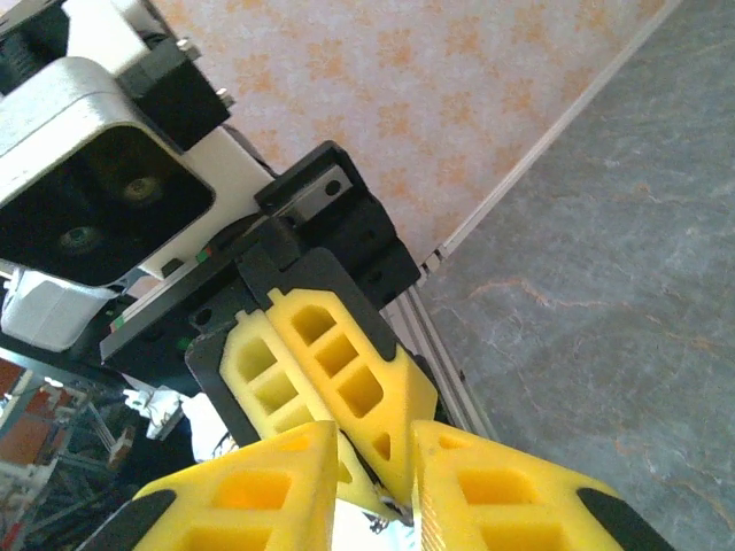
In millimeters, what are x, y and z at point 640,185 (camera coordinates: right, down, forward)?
(273, -88, 454)

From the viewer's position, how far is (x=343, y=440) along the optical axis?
0.11 metres

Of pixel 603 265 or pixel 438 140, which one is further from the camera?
pixel 438 140

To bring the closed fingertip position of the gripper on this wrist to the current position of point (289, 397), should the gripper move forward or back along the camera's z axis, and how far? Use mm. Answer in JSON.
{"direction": "forward", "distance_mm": 33}

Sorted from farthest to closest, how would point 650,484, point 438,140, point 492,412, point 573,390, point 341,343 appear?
point 438,140 → point 492,412 → point 573,390 → point 650,484 → point 341,343

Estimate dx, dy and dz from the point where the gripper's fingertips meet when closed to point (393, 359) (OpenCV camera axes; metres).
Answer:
(0.005, -0.012, 0.026)

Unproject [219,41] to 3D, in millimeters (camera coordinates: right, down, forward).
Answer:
(-188, -284, 550)

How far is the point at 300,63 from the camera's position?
580mm

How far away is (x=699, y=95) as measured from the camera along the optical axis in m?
0.45

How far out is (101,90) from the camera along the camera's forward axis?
0.293 ft

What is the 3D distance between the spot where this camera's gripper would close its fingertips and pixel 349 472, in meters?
0.03

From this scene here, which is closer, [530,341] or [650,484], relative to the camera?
[650,484]

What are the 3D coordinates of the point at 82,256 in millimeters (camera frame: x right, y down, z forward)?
(-70, -4, 107)

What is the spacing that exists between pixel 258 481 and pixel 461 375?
0.47 meters

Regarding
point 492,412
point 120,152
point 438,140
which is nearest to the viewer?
point 120,152

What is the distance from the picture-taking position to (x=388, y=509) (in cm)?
11.1

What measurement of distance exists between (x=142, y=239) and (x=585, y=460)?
377 mm

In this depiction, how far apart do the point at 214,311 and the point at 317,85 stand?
20.86 inches

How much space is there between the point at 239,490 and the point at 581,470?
1.214 feet

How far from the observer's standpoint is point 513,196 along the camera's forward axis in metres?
0.60

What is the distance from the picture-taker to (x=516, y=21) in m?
0.60

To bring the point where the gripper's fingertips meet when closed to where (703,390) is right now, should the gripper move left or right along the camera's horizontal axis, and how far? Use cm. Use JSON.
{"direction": "right", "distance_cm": 24.1}

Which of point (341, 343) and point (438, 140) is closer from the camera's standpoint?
point (341, 343)

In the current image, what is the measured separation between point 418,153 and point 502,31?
196 millimetres

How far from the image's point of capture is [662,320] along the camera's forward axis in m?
0.37

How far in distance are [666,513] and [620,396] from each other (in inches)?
3.49

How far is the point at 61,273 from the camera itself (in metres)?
0.11
